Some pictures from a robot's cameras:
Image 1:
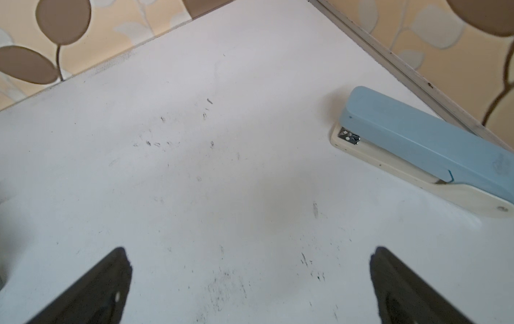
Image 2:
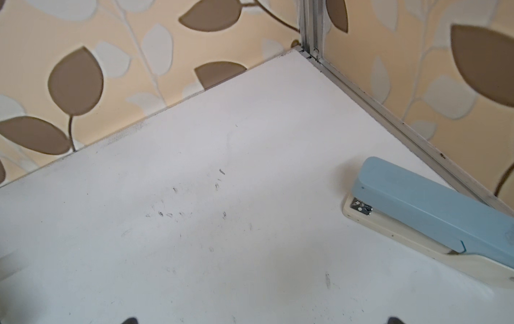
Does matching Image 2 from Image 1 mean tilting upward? Yes
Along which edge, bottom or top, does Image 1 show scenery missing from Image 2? Bottom
